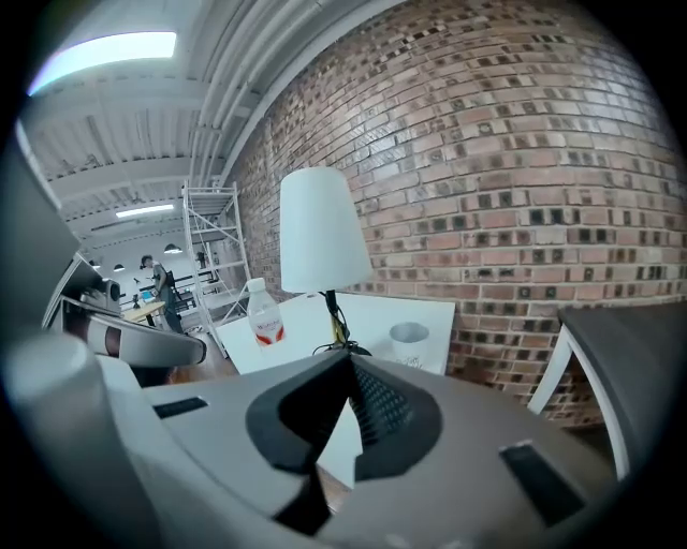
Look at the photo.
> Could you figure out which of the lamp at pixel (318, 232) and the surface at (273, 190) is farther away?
Farther: the surface at (273, 190)
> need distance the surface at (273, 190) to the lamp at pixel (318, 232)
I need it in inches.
My estimate is 48.1 inches.
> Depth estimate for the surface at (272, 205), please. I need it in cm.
Somewhere near 118.3 centimetres.
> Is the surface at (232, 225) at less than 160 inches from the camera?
yes
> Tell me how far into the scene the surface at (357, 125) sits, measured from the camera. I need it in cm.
Depth: 59.0 centimetres.
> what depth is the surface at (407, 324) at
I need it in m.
Roughly 0.315 metres from the viewpoint.
